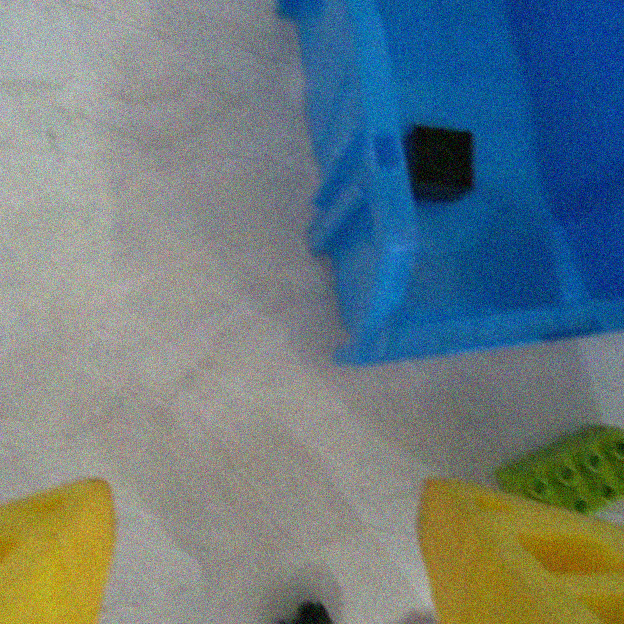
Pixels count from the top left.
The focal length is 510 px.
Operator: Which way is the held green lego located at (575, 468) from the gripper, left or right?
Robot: Right.
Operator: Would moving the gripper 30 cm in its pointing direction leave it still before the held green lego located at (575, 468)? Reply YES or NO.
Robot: NO.
